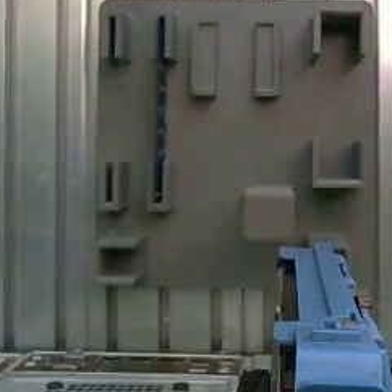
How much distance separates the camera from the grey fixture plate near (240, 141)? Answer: approximately 47.7 cm
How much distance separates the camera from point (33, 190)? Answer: approximately 50.9 cm
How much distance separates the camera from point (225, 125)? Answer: approximately 47.6 cm
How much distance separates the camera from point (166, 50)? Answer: approximately 45.6 cm
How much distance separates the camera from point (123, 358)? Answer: approximately 48.8 cm
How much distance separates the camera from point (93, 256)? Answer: approximately 50.6 cm
